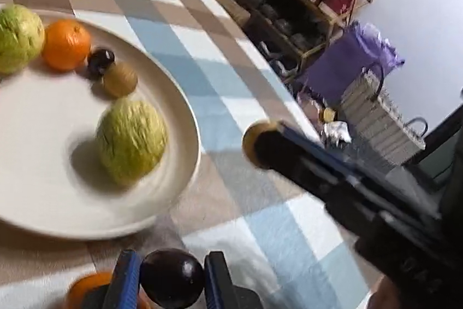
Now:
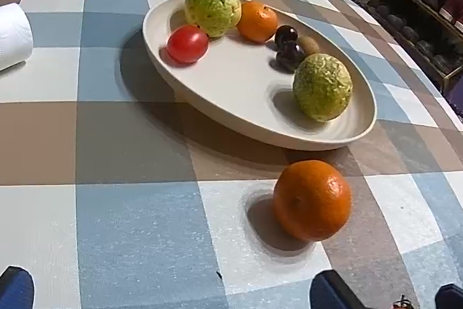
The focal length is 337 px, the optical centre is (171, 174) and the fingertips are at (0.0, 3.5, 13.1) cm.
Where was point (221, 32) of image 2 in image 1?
[18, 67]
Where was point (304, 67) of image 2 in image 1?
[105, 121]
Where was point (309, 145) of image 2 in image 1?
[103, 235]
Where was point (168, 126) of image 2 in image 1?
out of view
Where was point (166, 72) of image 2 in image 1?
out of view
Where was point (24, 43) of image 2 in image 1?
out of view
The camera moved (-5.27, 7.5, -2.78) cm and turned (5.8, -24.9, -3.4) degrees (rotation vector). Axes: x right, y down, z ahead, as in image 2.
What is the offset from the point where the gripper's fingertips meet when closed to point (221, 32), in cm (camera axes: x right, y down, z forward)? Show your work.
Match in image 1: (18, 67)
Lens distortion: large, but it has little effect on this depth
Without the rotation = (18, 67) rotated by (-5.8, 24.9, 3.4) degrees = (180, 108)
Shift in y = 108 − 32 = 76 px
Pixels from centre = 108 − 174 = -66 px
Depth = (focal length × move down − pixels from centre × move ahead) ÷ shift = (337 × 7.5 − (-66) × (-2.78)) ÷ 76 = (2527.5 − 183.48) ÷ 76 = 2344.02 ÷ 76 = 30.8 cm
Right of the camera ≈ 4.9 cm
Down from the camera ≈ -13.9 cm
Offset = (right, down, depth) − fingertips = (4.9, -13.9, 30.8) − (0.0, 3.5, 13.1) = (4.9, -17.4, 17.7) cm
Would closing now pinch that exact spot? no
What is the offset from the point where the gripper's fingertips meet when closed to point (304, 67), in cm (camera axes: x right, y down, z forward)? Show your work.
Match in image 1: (105, 121)
Lens distortion: too large to triangulate
Depth by eye ≈ 25.1 cm
Right of the camera ≈ 10.9 cm
Down from the camera ≈ -8.7 cm
Offset = (right, down, depth) − fingertips = (10.9, -8.7, 25.1) − (0.0, 3.5, 13.1) = (10.9, -12.2, 12.0) cm
Would closing now pinch that exact spot? no
